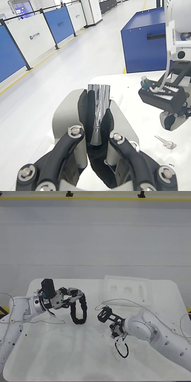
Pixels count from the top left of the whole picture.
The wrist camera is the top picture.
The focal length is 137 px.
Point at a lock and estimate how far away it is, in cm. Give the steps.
Location: (100, 97)
Edge pixels: (96, 145), (99, 84)
Apparent size = √((99 - 96)² + (145 - 84)²) = 61 px
Real size ≈ 5.0 cm
Depth = focal length · real size / apparent size = 137 · 5.0 / 61 = 11.2 cm
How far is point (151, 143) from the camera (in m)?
0.396
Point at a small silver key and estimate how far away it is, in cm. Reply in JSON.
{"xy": [166, 143], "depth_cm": 38.1}
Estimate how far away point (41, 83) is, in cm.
255.4
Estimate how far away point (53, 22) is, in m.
4.204
